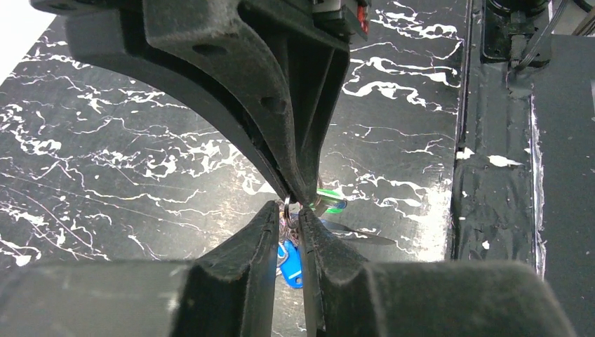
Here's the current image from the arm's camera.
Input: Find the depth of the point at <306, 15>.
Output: 9.1 cm.
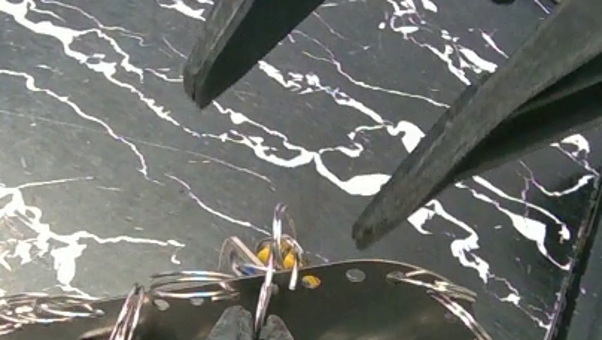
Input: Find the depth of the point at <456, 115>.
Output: 12.3 cm.
